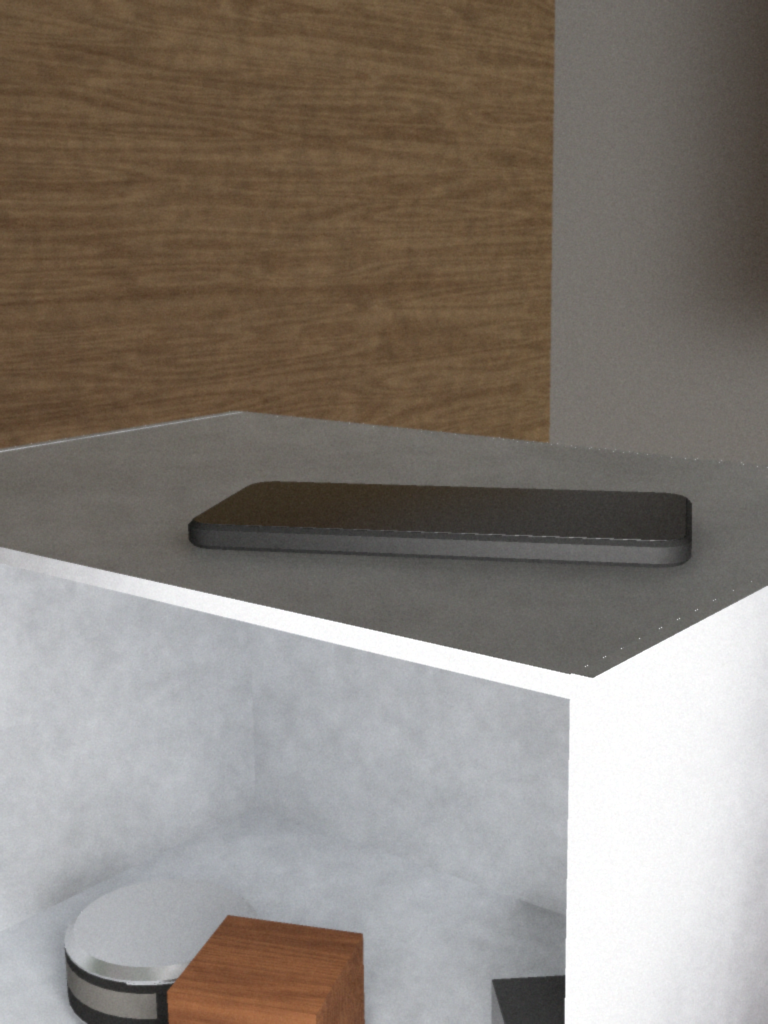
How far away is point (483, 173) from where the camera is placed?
534.6 cm

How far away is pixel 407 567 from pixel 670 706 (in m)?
0.099

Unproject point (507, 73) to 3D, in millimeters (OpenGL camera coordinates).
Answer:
(496, 1763, -5371)

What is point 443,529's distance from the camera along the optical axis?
0.412 metres

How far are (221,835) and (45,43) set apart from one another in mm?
3579

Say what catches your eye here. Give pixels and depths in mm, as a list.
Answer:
- can [141, 946]: 570 mm

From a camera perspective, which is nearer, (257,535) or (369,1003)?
(257,535)

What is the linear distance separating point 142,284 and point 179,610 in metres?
3.643

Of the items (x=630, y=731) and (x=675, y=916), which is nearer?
(x=630, y=731)

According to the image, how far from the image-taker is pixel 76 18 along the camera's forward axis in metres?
3.924

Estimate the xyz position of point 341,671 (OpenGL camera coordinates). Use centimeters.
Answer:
(-2.3, -8.7, -72.7)

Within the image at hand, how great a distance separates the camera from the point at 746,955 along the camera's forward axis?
1.294 feet

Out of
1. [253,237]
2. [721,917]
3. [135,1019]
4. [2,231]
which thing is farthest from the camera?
[253,237]

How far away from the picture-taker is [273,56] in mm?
4482

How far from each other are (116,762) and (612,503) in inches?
14.08

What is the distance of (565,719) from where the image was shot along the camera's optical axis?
640mm

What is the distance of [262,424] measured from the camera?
0.694 m

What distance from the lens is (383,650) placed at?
337 mm
